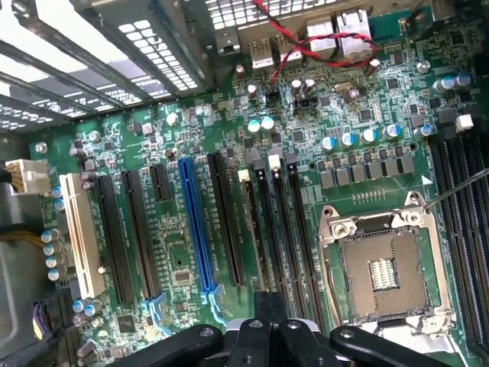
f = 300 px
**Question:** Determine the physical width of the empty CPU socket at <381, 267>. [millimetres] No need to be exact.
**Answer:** 48mm

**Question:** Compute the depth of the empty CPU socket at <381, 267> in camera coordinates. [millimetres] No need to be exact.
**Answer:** 199mm

